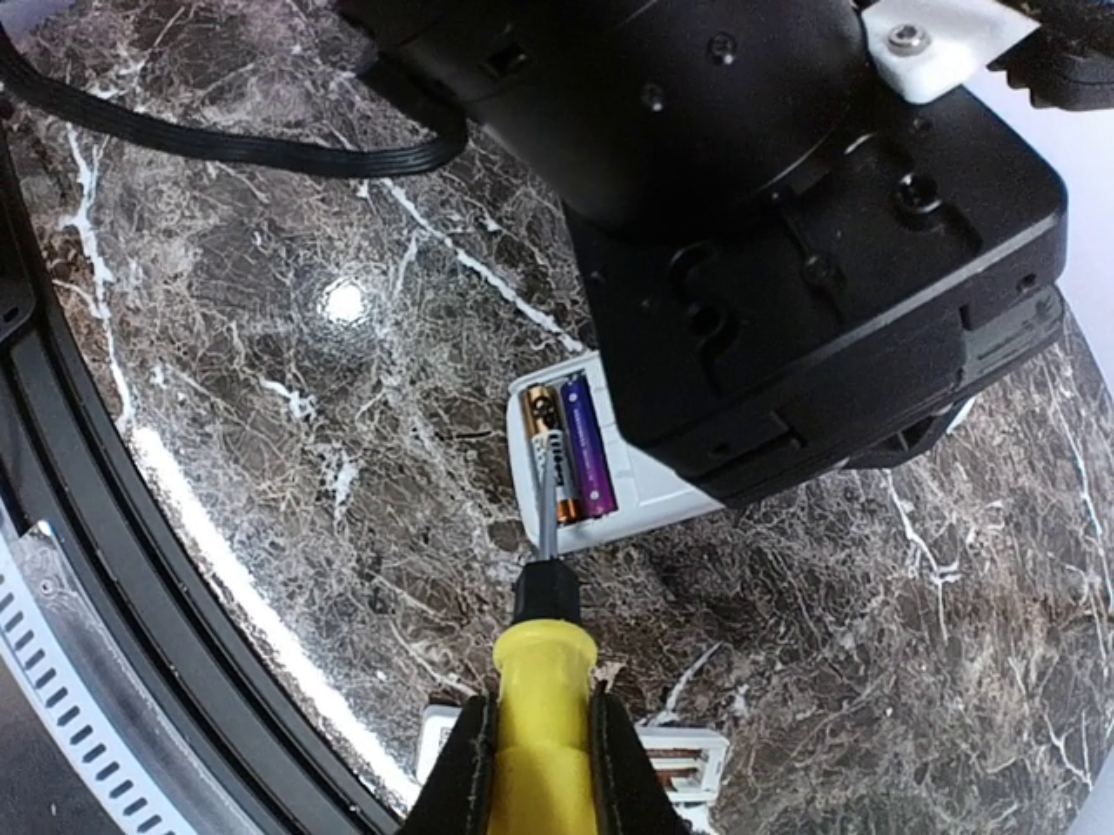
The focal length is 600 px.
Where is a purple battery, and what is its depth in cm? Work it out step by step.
Location: (585, 444)
Opposite edges: (570, 379), (602, 515)
Apparent size = sqrt((602 - 570)**2 + (515 - 379)**2) = 140 px
Physical size ~ 4.1 cm
Distance from the camera = focal length * physical size / apparent size = 600 * 4.1 / 140 = 17.6 cm
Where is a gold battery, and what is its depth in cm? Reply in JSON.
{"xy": [540, 400], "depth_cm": 17.6}
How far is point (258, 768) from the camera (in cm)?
22.4
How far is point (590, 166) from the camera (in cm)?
7.0
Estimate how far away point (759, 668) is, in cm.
28.7
